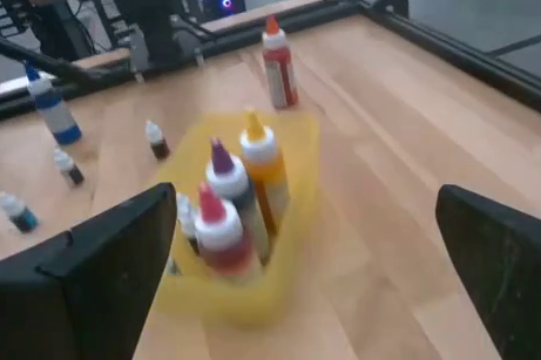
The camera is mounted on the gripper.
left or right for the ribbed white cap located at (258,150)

left

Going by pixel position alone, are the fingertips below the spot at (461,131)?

yes

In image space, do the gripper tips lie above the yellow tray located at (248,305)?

yes

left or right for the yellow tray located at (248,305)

left

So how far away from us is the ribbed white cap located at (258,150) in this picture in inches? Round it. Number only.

11

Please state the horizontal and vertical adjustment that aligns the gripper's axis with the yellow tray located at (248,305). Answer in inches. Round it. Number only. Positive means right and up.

-1, -5

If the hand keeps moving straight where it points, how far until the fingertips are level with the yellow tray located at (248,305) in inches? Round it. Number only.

4

